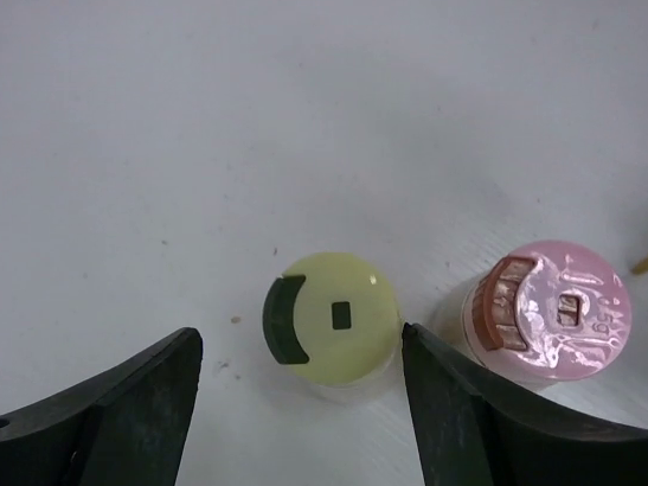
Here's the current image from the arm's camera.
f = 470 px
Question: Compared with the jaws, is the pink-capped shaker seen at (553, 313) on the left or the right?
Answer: right

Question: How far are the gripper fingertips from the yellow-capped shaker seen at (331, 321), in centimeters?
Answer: approx. 1.5 cm

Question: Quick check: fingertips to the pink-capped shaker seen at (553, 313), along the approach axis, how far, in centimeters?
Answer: approx. 0.5 cm

